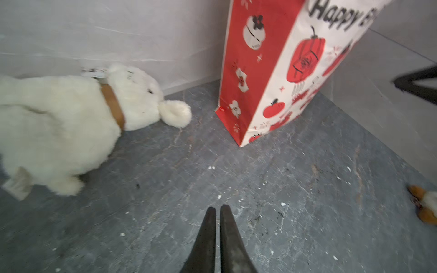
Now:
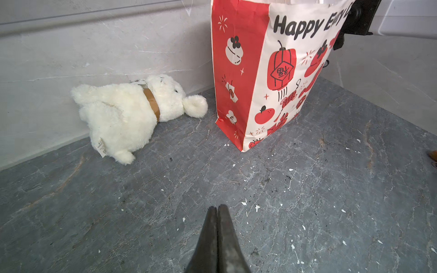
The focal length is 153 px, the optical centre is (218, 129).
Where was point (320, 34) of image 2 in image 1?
moved
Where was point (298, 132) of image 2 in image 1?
[291, 154]
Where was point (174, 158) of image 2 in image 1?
[143, 185]
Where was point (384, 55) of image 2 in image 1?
[380, 77]
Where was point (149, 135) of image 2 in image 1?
[107, 151]
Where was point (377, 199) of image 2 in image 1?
[366, 241]
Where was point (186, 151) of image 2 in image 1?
[159, 174]
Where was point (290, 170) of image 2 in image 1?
[282, 204]
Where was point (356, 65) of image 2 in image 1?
[351, 82]
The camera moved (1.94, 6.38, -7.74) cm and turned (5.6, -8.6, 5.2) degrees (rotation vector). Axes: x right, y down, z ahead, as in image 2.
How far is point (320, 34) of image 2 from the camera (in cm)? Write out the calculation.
In image 1: it moved, so can't triangulate
Depth by eye ≈ 21.3 cm
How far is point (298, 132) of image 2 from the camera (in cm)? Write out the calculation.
In image 1: (291, 154)
Lens distortion: small
Without the rotation = (291, 154) rotated by (-5.6, 8.6, -5.2) degrees = (327, 164)
Shift in y = 164 - 132 = 32 px
Pixels from centre = 164 - 129 = 35 px
Depth = (focal length · move down - pixels from centre · move ahead) / shift = (153 · 6.38 - 35 · (-7.74)) / 32 = (976.14 - (-270.9)) / 32 = 1247.04 / 32 = 39.0 cm
